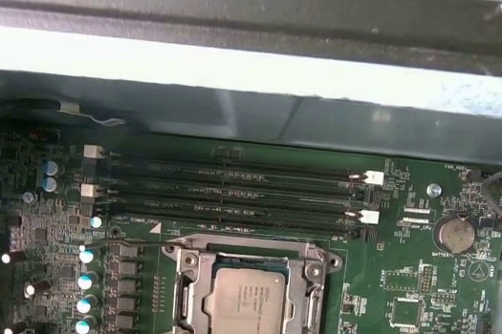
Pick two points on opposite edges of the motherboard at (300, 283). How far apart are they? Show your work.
True size ≈ 29.0 cm
Opposite edges: (5, 283), (496, 283)
Size in the image = 496 - 5 = 491 px
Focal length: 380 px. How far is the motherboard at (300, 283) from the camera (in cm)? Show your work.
Depth = focal length × true size / size in the image = 380 × 29.0 / 491 = 22.4 cm
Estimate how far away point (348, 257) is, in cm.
22.2
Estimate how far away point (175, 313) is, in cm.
21.8
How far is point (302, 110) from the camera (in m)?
0.134
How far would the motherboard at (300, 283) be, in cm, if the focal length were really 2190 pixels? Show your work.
Depth = focal length × true size / size in the image = 2190 × 29.0 / 491 = 129.3 cm
